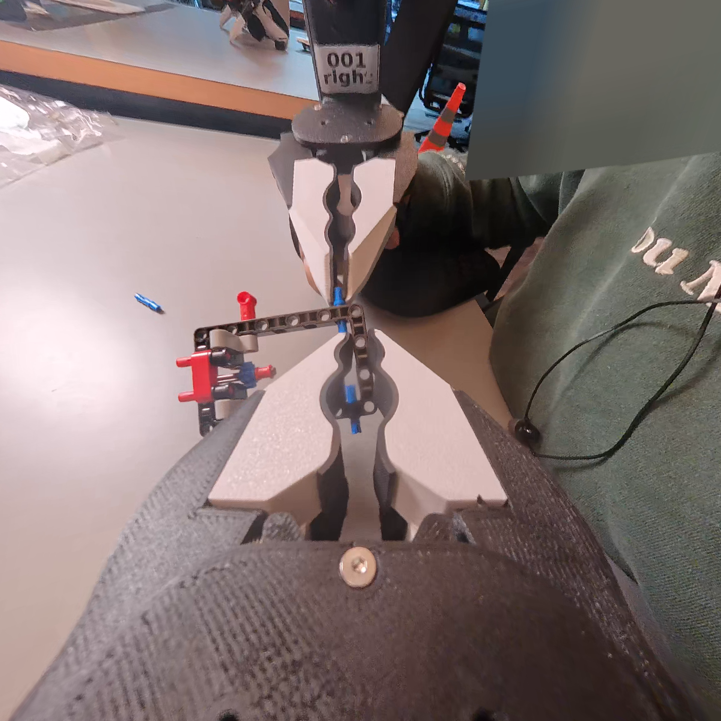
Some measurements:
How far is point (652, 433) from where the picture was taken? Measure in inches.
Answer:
It's roughly 5.9 inches from the lens.
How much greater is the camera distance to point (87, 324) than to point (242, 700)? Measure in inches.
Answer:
Depth difference is 7.1 inches.
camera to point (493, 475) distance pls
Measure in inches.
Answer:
Approximately 2.7 inches.
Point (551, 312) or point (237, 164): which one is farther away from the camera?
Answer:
I'd go with point (237, 164).
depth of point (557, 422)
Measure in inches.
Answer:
Its depth is about 7.8 inches.
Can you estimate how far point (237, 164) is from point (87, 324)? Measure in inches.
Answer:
About 13.4 inches apart.
